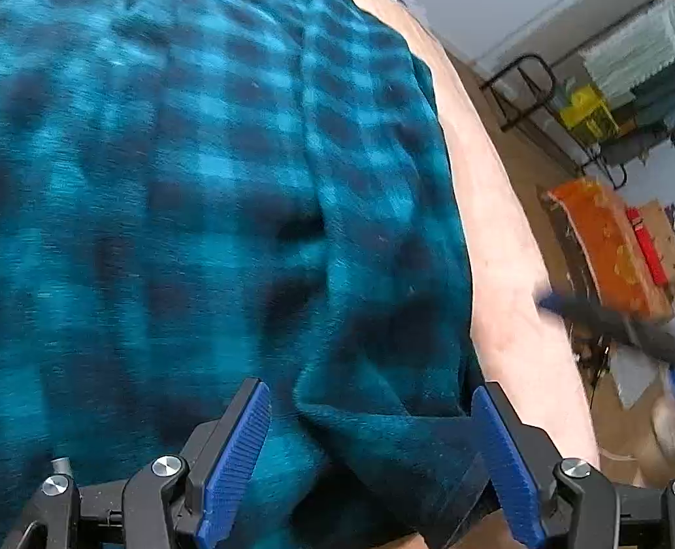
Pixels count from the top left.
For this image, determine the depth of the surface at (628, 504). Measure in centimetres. 6 centimetres
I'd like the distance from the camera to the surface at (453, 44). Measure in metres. 2.09 metres
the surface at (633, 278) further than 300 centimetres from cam No
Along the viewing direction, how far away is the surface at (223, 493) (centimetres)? 8 centimetres
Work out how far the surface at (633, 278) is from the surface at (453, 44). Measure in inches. 66 inches
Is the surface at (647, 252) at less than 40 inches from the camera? No
